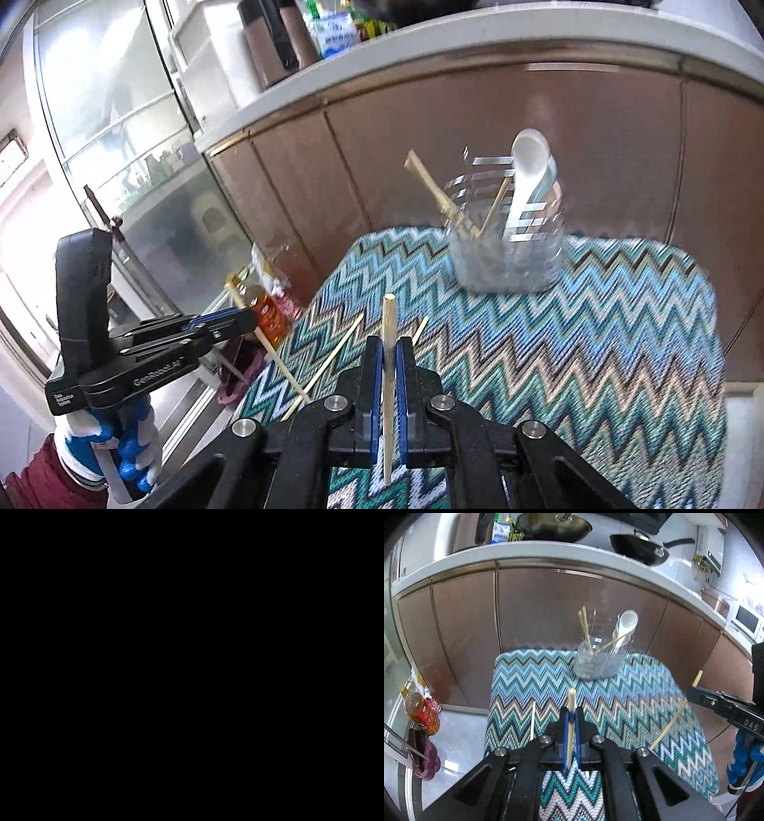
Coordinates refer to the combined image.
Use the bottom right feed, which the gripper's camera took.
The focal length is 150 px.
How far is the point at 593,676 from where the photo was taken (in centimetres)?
39.1

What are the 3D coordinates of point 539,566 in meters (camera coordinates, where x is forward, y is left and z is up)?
(0.296, 0.083, 0.274)

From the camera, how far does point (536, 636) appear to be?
445 millimetres

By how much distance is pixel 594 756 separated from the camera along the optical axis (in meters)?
0.070

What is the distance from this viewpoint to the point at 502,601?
0.345 meters

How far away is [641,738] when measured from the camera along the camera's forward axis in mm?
280

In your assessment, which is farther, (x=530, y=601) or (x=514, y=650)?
(x=514, y=650)

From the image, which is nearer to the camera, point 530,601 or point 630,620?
point 630,620

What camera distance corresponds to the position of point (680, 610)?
1.384 ft

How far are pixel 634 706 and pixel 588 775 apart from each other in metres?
0.218

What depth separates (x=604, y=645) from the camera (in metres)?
0.333

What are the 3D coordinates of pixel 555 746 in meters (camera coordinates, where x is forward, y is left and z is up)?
(0.077, 0.010, -0.043)

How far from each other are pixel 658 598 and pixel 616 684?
334mm

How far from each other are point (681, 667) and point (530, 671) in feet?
2.579

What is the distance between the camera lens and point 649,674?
0.449 m

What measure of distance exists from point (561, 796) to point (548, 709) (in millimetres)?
187

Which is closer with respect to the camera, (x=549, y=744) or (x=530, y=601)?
(x=549, y=744)

